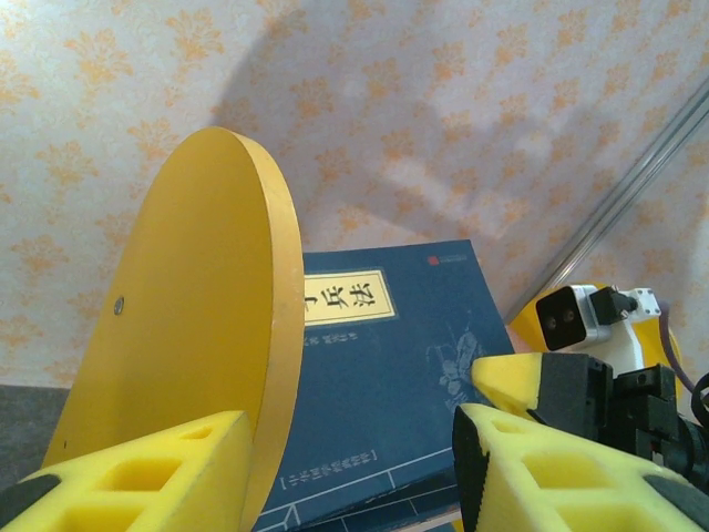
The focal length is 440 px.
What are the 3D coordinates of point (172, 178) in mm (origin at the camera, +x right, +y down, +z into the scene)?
(-92, -46, 226)

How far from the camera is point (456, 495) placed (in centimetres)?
25.4

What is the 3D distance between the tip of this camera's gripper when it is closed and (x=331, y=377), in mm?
130

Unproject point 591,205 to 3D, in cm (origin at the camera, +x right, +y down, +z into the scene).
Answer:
(46.5, -11.8, 83.2)

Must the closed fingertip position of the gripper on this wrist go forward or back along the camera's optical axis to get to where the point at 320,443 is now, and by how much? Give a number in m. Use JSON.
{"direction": "forward", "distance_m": 0.106}

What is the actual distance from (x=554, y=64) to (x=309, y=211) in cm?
40.7

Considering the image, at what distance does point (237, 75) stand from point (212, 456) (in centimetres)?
48.7

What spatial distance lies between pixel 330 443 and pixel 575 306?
0.203 meters

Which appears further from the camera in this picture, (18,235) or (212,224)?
(18,235)

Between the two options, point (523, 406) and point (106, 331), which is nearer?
point (523, 406)

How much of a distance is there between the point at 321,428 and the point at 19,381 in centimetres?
60.6

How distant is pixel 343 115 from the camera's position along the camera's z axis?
552mm

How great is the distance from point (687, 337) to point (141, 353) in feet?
2.714

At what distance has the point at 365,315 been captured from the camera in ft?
0.819

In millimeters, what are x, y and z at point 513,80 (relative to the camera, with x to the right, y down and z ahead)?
(231, -263, 609)

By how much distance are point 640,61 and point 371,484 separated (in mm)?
769

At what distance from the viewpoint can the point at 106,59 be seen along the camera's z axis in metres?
0.429

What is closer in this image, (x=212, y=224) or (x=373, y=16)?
(x=212, y=224)

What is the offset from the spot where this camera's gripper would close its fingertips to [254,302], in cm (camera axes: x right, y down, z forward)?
(-3.2, -2.3, 4.8)

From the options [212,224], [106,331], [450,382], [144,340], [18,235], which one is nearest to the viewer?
[212,224]

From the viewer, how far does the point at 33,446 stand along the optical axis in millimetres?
550

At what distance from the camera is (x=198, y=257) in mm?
182

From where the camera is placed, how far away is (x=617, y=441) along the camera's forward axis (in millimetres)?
232

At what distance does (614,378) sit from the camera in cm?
27.5

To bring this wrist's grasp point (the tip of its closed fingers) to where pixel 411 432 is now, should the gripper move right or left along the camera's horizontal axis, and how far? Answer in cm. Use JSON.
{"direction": "right", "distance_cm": 3.1}

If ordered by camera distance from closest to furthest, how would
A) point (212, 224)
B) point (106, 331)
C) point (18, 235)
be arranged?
point (212, 224) → point (106, 331) → point (18, 235)

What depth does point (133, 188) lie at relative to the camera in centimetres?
51.1
